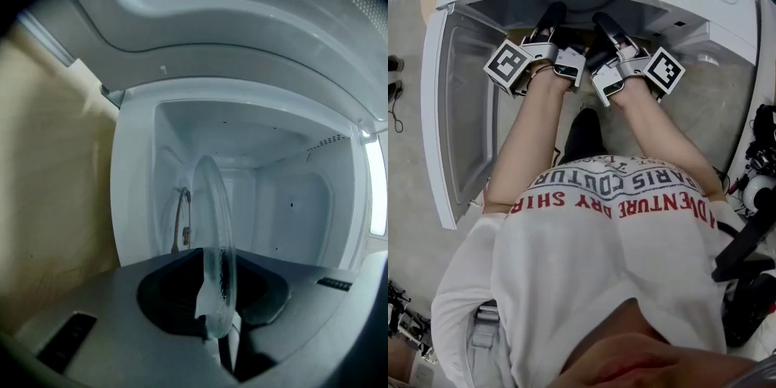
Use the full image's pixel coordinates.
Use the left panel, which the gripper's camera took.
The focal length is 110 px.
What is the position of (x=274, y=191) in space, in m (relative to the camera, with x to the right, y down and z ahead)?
(0.198, -0.007, 0.240)

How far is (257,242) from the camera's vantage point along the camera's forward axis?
305 mm

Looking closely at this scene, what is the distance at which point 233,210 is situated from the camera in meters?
0.33

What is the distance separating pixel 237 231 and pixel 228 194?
0.403 ft

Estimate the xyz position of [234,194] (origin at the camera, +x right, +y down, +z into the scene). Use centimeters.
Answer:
(12.1, 0.1, 32.8)

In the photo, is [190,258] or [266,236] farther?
[266,236]

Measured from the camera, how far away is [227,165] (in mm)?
286

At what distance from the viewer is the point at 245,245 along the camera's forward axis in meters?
0.33

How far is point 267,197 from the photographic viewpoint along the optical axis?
0.878 ft

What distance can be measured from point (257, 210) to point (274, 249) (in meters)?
0.12

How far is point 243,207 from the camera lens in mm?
326

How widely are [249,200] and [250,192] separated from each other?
24mm

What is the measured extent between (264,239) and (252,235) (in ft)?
0.18

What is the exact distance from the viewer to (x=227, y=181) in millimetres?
329

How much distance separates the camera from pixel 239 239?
1.093 ft
